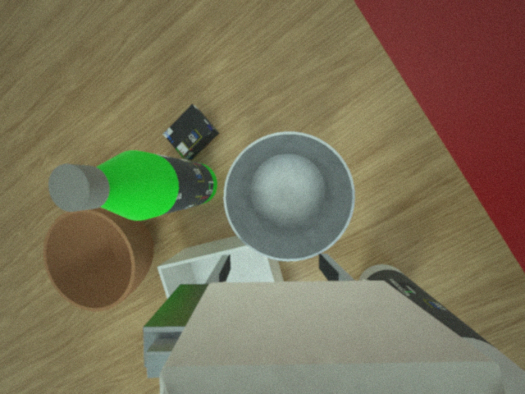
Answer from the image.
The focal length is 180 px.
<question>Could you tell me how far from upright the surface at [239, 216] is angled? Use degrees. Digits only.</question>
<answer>0</answer>
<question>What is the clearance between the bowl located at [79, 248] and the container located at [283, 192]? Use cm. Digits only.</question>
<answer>14.5</answer>
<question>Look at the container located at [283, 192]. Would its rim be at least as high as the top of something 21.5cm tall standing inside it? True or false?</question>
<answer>false</answer>
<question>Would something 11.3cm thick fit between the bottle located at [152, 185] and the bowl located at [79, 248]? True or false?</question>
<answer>false</answer>
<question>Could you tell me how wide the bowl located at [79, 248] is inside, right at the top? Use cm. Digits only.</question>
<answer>12.7</answer>
